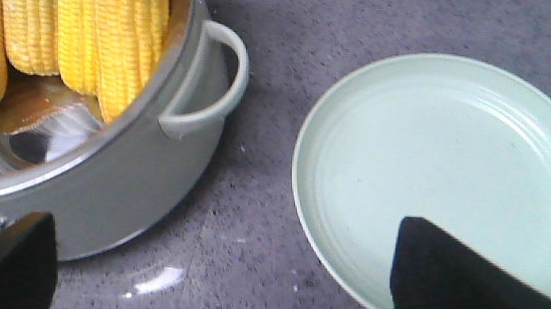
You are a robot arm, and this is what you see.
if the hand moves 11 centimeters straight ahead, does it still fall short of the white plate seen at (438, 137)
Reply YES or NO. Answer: YES
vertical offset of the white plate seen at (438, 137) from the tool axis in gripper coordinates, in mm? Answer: The gripper should go 69 millimeters down.
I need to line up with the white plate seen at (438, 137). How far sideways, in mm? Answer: 154 millimeters to the right or so.
